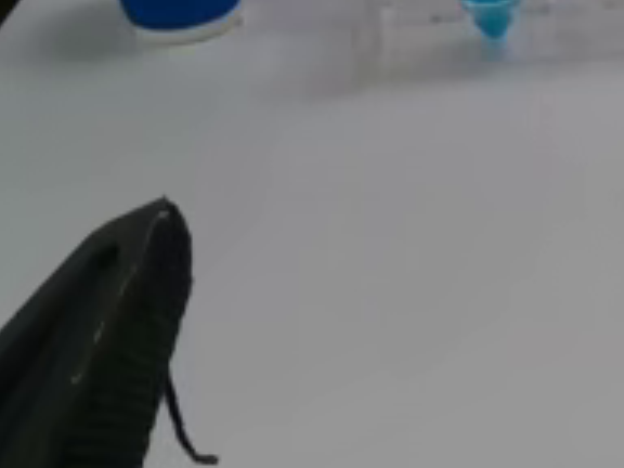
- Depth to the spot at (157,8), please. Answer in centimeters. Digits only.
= 53.5
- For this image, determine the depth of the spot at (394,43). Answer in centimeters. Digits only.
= 49.5
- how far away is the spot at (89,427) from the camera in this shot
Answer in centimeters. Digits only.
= 9.4
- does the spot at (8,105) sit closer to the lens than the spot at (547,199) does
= no
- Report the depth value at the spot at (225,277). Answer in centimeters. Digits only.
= 39.5
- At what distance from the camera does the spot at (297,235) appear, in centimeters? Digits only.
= 40.7
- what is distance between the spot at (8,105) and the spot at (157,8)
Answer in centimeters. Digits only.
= 8.4
